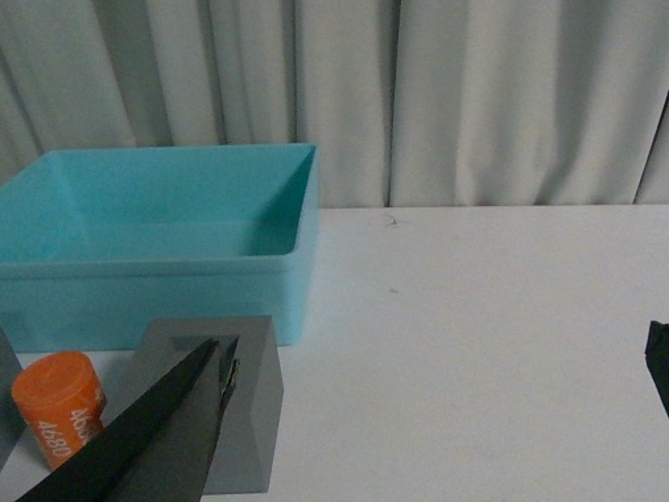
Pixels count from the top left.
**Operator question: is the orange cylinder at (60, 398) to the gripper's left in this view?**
Yep.

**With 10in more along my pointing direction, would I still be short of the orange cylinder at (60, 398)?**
Nope.

